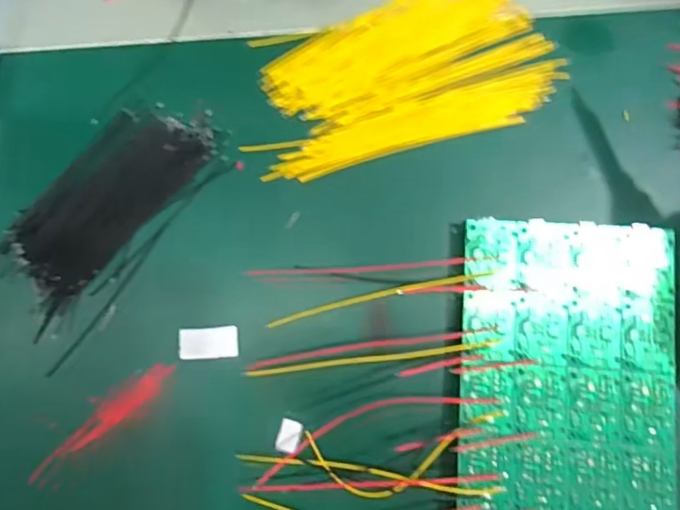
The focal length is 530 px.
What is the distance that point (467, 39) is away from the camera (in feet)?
0.928

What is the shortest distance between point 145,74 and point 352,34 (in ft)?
0.396

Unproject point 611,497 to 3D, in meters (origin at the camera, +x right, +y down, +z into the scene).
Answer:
(0.129, 0.114, 0.262)

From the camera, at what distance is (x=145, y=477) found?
0.946ft

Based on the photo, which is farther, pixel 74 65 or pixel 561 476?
pixel 74 65

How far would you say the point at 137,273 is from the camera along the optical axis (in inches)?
11.49

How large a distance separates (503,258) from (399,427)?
10.2cm

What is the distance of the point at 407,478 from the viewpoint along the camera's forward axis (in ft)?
0.889

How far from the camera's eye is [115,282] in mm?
293

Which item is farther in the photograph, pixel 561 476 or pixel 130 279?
pixel 130 279

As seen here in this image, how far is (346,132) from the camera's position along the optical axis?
28.7 cm

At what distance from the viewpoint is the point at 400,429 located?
0.918 feet

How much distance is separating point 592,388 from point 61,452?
0.892ft

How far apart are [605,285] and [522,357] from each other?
0.179 feet

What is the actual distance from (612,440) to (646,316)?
6.2 centimetres

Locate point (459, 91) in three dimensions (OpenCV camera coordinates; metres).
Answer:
(0.066, -0.092, 0.285)

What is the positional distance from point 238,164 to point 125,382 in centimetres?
13.1

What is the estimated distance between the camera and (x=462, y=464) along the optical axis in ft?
0.870

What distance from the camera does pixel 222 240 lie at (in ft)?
0.957

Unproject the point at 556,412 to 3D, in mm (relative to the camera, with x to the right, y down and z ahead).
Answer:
(106, 75, 264)
